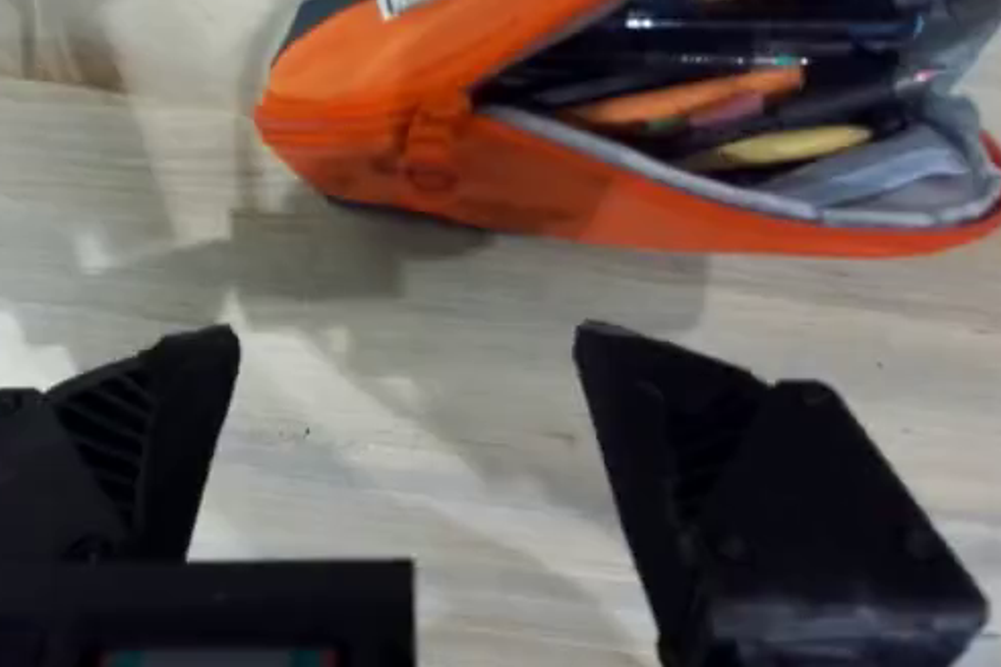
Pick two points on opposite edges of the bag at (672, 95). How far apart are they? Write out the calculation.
Real span ~ 21.3 cm
Endpoints: (265, 95), (953, 95)
Apparent span = 953 - 265 = 688 px
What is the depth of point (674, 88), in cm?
24.4
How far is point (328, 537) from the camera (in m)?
0.346
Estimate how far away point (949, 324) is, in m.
0.300
